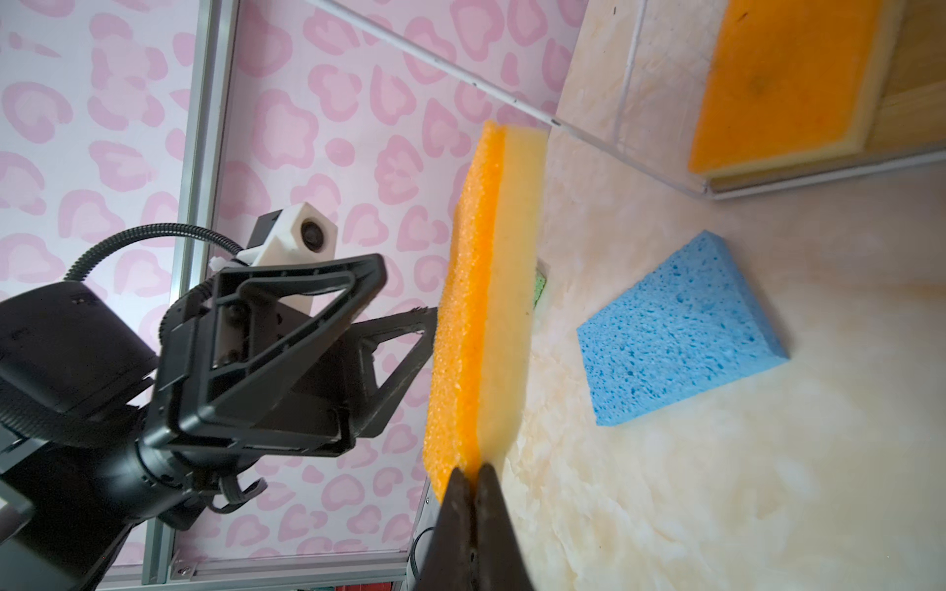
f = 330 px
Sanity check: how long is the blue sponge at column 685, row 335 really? 11.7 centimeters
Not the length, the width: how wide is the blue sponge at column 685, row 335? 7.6 centimeters
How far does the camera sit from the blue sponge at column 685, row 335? 19.3 centimeters
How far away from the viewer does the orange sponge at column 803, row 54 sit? 14.9 centimeters
